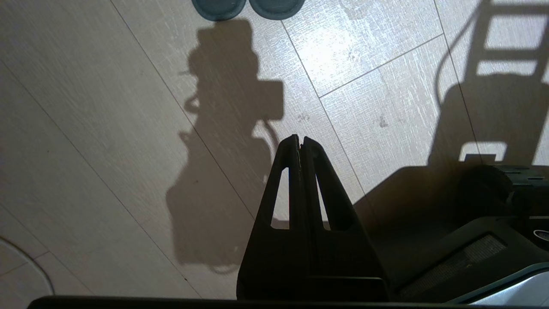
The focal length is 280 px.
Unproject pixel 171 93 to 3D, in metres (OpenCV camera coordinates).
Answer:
(-0.160, -0.097, 0.422)

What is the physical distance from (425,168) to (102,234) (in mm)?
598

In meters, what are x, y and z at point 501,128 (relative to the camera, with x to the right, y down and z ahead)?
(0.363, -0.047, 0.444)

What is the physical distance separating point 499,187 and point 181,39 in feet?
1.611

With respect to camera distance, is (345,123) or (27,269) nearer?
(345,123)

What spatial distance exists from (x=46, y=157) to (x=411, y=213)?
643mm

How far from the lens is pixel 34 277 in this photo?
564 mm

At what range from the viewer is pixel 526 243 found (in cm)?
25.6

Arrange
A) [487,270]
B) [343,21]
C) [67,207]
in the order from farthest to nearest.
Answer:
[67,207], [343,21], [487,270]

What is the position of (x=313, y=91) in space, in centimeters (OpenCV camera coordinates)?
(5.6, -10.0, 42.2)

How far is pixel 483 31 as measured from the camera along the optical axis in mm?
393

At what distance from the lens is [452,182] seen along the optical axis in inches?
18.78

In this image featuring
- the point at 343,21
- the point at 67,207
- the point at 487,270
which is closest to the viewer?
the point at 487,270

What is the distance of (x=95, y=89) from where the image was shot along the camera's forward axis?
1.386 ft

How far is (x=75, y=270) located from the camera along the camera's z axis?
55.3 cm

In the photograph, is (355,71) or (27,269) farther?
(27,269)

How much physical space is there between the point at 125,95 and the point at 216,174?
185mm

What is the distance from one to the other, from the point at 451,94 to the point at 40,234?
769 millimetres

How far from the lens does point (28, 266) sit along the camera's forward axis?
0.554m

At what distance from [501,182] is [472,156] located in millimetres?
90

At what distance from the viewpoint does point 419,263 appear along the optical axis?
316 millimetres

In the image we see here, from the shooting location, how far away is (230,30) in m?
0.390

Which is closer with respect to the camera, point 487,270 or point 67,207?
point 487,270
